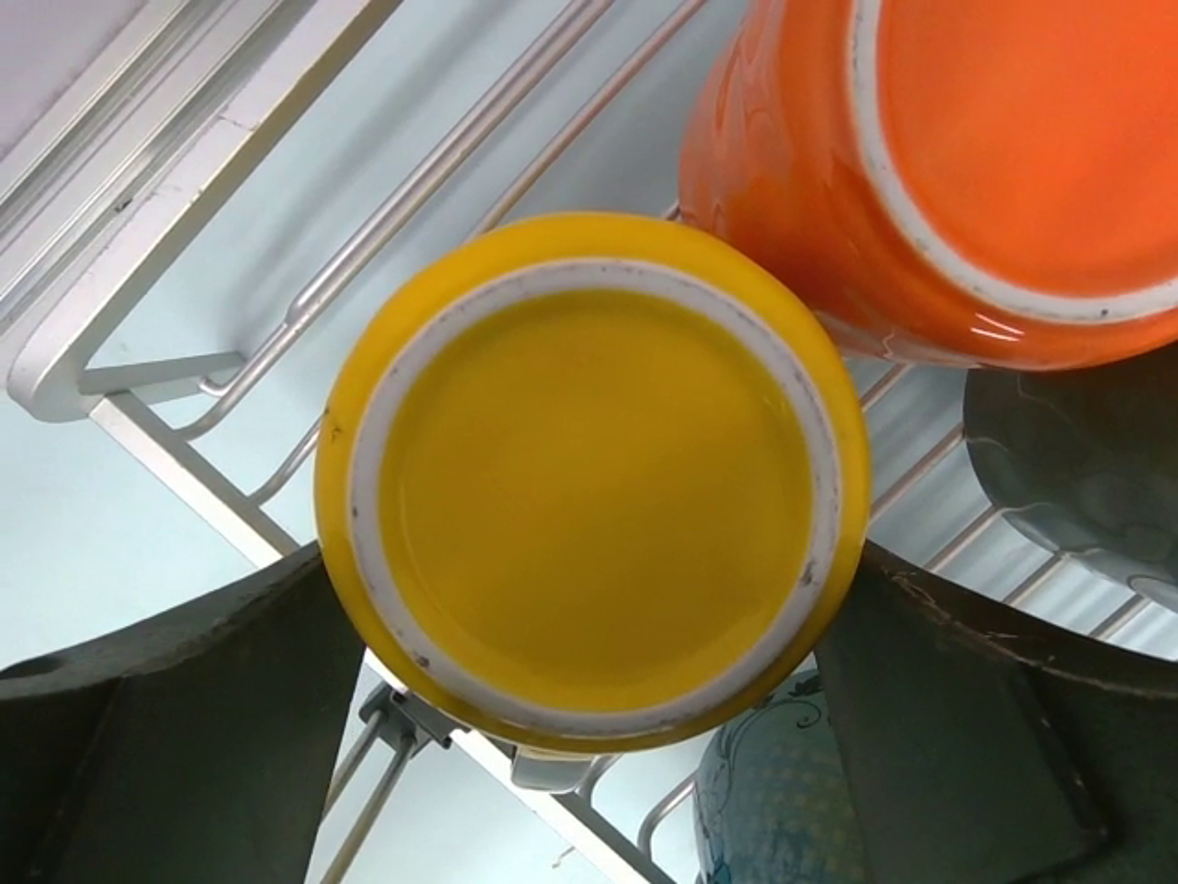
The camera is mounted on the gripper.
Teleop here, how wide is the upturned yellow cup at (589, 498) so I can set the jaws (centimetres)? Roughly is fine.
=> My estimate is 8 centimetres.
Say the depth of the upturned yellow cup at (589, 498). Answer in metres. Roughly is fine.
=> Looks like 0.10 metres.
